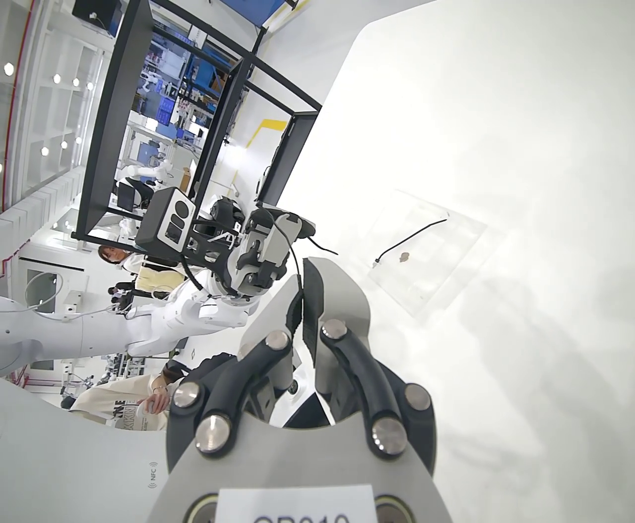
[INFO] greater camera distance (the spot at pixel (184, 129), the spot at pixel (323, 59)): spot at pixel (184, 129)
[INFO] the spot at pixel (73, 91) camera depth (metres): 3.40
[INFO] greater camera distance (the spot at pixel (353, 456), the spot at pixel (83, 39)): spot at pixel (83, 39)
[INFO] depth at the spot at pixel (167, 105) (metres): 3.61
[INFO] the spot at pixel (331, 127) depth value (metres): 0.50
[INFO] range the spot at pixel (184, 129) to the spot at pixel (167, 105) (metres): 0.41
